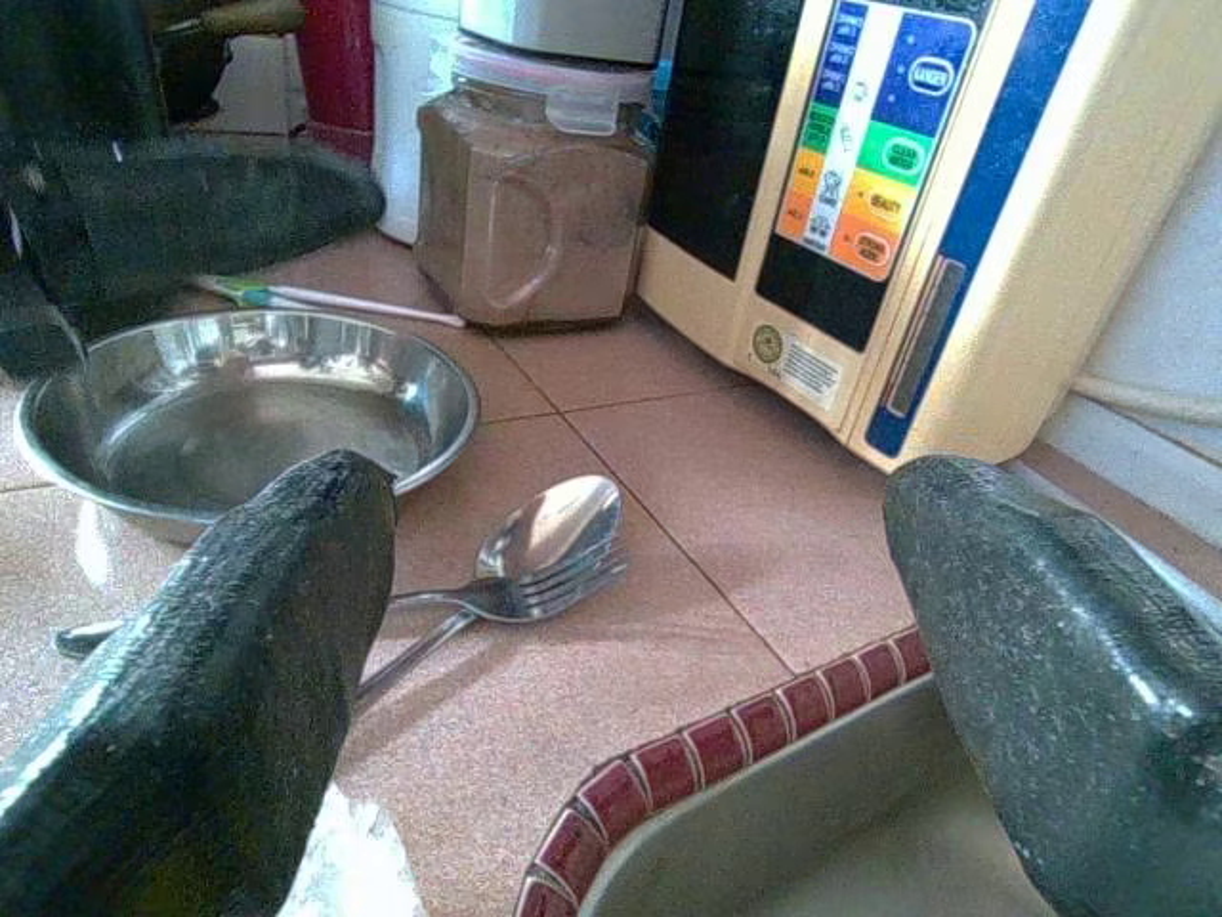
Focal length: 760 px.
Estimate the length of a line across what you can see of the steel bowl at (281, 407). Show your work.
True span ~ 15.9 cm
Edges: (30, 464), (461, 367)
Span in pixels = sqrt((461 - 30)**2 + (464 - 367)**2) = 442 px
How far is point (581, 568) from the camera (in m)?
0.276
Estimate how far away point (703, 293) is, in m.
0.418
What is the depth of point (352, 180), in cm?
19.4
